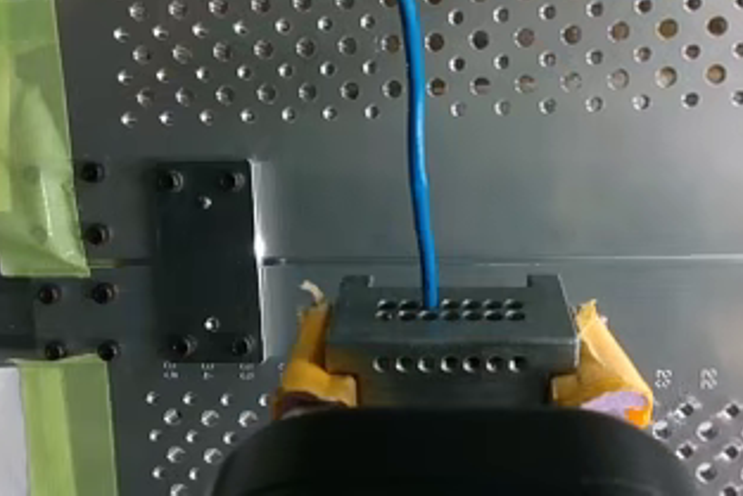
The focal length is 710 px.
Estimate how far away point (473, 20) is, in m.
0.316
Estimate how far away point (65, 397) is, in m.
0.370
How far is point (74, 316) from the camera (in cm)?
36.4
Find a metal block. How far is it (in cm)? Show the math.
Location: (205, 210)
Opposite edges: (201, 164), (211, 358)
Apparent size = √((211 - 201)² + (358 - 164)²) = 194 px
Physical size ≈ 9.5 cm
Depth = focal length · physical size / apparent size = 710 · 9.5 / 194 = 34.8 cm
